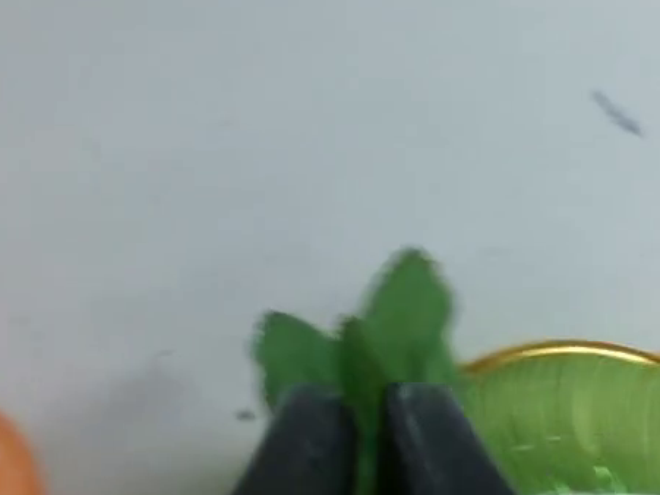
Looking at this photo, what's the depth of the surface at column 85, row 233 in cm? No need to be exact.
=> 35 cm.
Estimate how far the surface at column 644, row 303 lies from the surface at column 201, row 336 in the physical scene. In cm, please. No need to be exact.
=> 13 cm.
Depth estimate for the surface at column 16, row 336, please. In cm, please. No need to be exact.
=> 33 cm.
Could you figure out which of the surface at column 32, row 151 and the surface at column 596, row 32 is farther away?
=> The surface at column 596, row 32.
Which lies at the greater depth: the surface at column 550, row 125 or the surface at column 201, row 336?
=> The surface at column 550, row 125.
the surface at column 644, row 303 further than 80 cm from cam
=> No.
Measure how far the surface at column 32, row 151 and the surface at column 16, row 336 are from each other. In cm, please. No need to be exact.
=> 5 cm.
